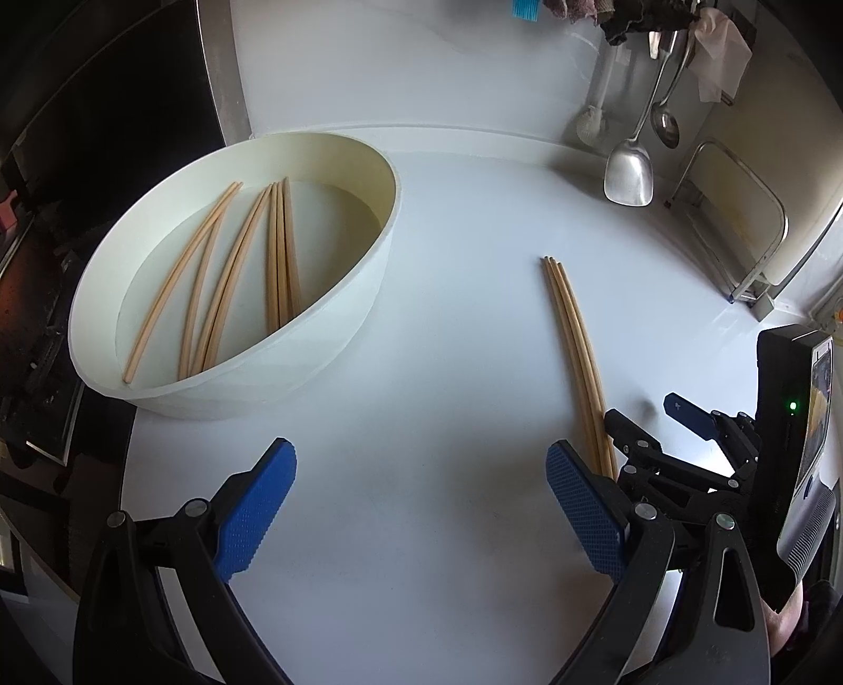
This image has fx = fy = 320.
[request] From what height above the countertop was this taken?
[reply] 19.5cm
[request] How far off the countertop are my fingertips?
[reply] 6.5cm
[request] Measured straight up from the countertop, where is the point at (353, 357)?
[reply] 0.0cm
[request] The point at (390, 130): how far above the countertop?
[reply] 3.4cm
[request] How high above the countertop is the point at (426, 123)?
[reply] 4.1cm
